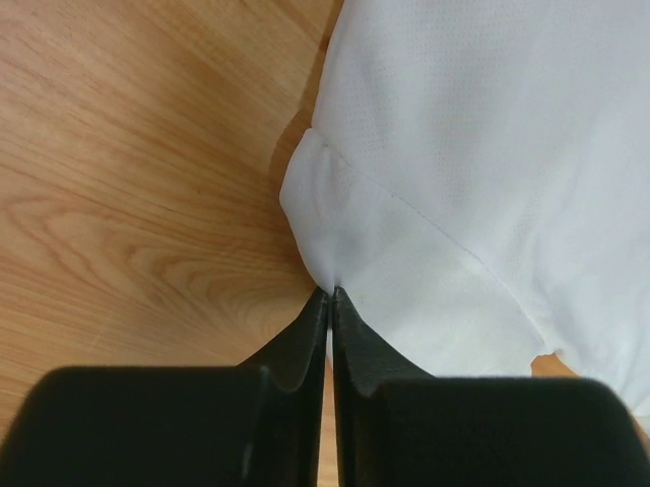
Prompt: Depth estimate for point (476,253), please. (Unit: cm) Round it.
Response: Its depth is about 17 centimeters.

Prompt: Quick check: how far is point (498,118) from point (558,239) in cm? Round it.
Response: I'd say 8 centimeters.

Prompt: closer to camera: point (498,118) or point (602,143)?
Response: The nearer one is point (498,118).

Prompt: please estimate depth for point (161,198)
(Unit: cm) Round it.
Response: Its depth is about 11 centimeters.

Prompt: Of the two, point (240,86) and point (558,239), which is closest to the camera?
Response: The nearer one is point (240,86).

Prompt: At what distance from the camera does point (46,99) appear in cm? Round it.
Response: Close to 9 centimeters.

